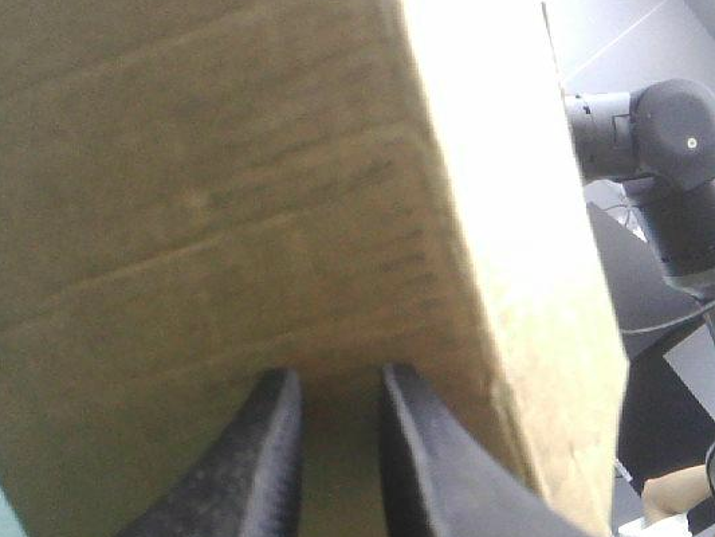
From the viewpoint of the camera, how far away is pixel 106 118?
0.108 metres

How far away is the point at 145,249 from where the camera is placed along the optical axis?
4.51 inches

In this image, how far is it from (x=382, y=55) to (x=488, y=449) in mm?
69

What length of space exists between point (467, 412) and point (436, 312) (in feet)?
0.063

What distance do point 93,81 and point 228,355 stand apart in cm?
5.2

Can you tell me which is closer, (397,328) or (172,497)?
(172,497)

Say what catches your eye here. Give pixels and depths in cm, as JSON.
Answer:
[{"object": "box", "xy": [180, 192], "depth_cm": 11.1}]

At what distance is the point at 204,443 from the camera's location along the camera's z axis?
4.89 inches

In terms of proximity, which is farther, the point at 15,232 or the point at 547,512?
the point at 15,232

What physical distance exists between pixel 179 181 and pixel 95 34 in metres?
0.027

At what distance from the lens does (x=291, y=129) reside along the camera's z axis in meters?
0.106

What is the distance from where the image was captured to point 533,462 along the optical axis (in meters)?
0.121

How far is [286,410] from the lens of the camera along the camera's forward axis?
0.328ft

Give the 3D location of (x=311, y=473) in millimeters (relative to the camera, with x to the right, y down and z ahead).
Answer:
(-8, 38, 124)

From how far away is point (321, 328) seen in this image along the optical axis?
0.379 ft

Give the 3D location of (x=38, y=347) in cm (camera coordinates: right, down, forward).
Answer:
(-5.9, 1.5, 12.3)

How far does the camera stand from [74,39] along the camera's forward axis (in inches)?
4.14
